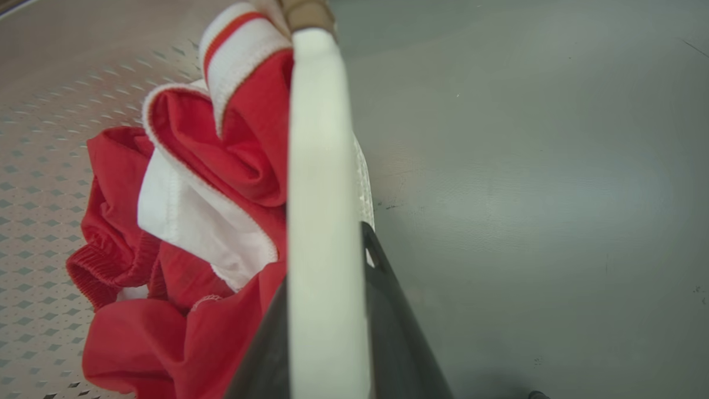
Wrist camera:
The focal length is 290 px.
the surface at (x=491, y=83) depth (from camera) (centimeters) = 28.6
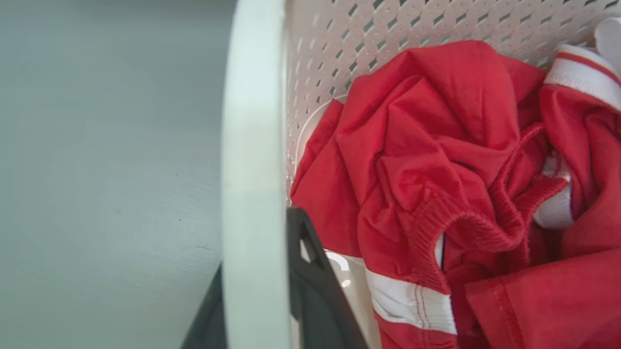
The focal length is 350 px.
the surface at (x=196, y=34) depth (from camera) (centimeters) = 23.5
